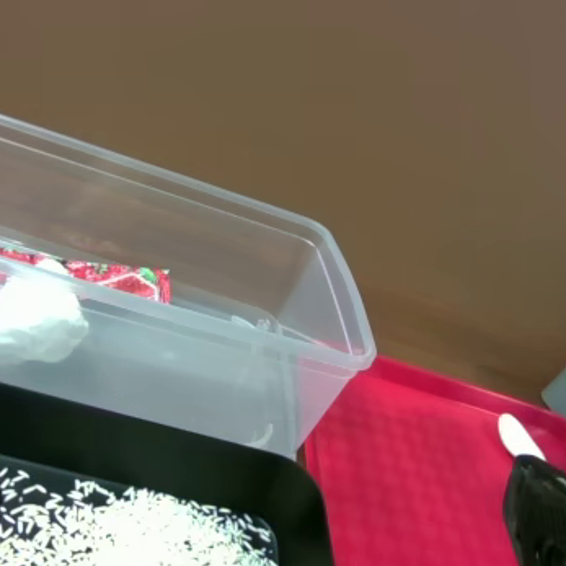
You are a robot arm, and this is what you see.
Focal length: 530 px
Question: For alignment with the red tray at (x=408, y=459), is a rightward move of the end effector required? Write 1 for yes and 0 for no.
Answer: 1

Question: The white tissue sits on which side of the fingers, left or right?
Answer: Left.

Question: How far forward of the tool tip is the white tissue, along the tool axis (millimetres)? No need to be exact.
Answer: 153 millimetres.

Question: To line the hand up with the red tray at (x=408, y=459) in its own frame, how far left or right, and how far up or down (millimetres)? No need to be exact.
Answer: 114 millimetres right, 205 millimetres down.

